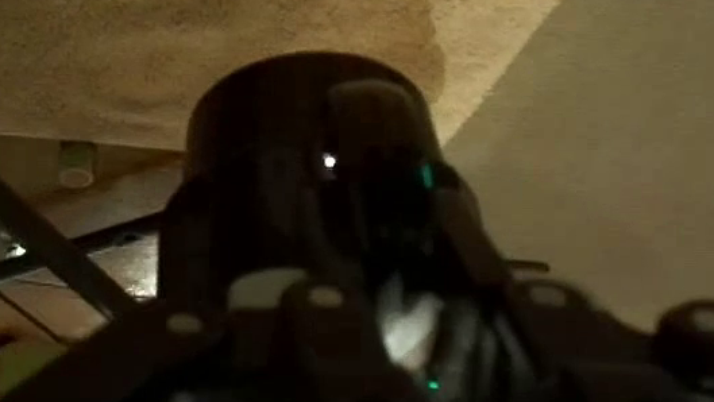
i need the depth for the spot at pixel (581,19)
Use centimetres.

Estimated at 152.6cm.

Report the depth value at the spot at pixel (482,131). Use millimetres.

Close to 1698mm.

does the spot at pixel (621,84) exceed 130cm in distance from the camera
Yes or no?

Yes.

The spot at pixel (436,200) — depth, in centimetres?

16.6cm or so.

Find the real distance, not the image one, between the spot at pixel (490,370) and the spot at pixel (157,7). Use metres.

About 0.351m, straight-line.

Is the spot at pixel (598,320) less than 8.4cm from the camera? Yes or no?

No.

